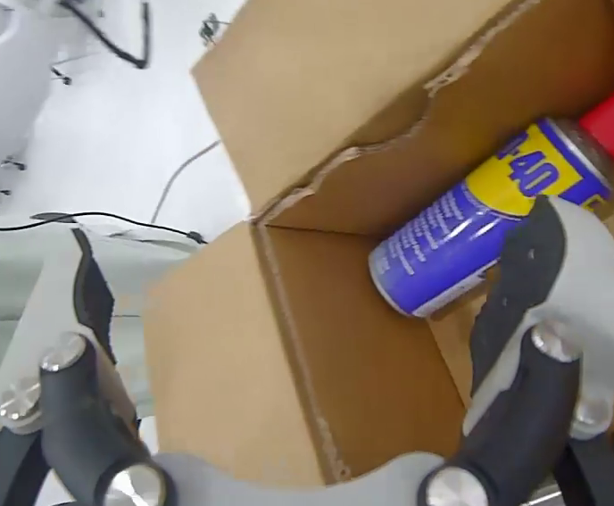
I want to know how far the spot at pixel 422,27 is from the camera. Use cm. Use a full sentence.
The spot at pixel 422,27 has a depth from the camera of 18.6 centimeters.
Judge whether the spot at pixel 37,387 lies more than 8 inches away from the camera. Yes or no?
no
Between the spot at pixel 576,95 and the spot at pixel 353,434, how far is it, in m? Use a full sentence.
The spot at pixel 353,434 and the spot at pixel 576,95 sit about 0.237 meters from each other.
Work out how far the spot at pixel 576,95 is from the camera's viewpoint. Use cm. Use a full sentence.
The estimated depth of the spot at pixel 576,95 from the camera is 23.7 centimeters.
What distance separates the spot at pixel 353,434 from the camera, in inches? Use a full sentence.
The camera is separated from the spot at pixel 353,434 by 9.7 inches.
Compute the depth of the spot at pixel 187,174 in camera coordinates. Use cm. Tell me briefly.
The spot at pixel 187,174 sits 182.0 centimeters from the camera.
